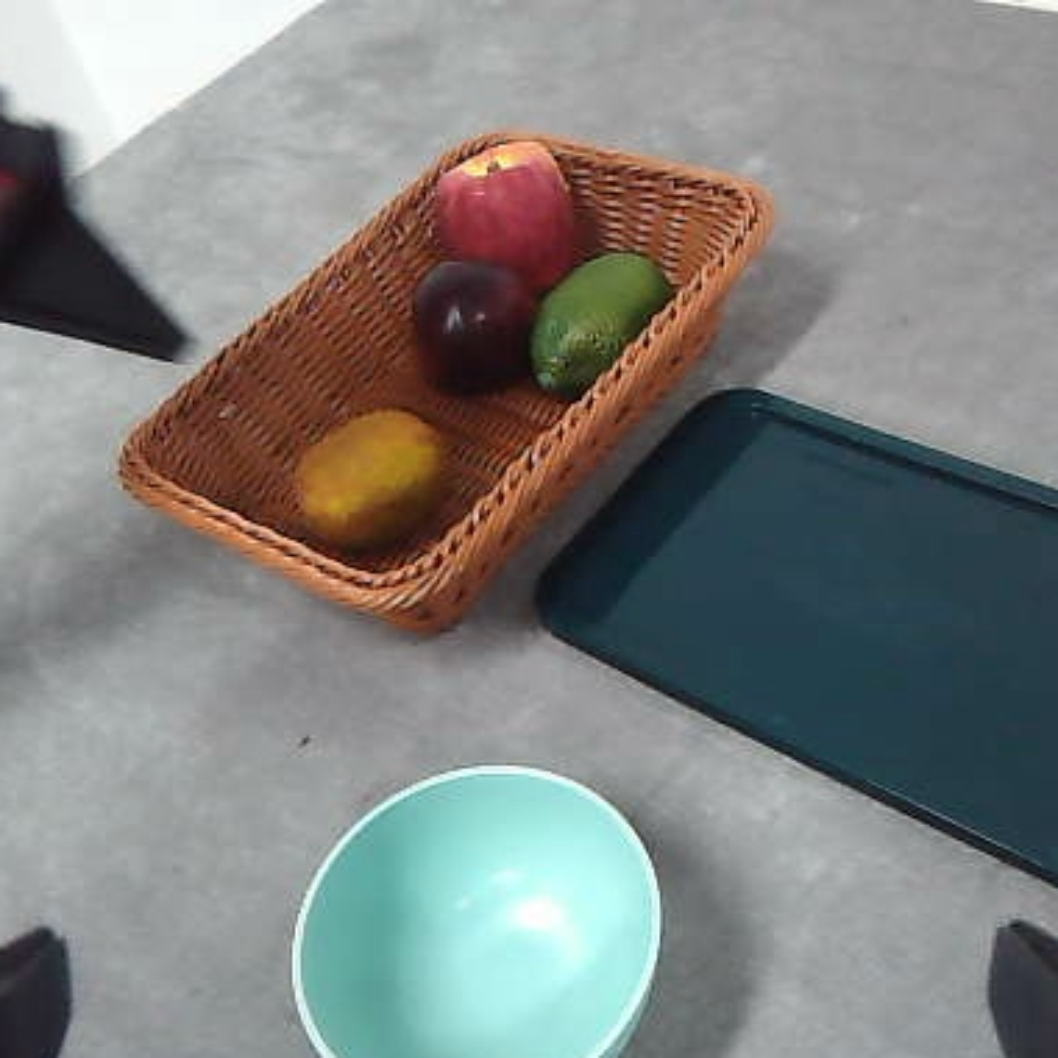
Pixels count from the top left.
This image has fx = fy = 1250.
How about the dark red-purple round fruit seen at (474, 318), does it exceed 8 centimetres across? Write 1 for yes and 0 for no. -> 0
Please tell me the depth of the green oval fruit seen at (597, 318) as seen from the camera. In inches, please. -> ~22.1 inches.
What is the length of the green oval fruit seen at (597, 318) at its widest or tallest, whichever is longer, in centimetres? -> ~7.3 centimetres.
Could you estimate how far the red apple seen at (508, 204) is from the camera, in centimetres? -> ~60.3 centimetres.
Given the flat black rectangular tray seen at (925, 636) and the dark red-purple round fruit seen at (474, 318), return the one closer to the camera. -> The flat black rectangular tray.
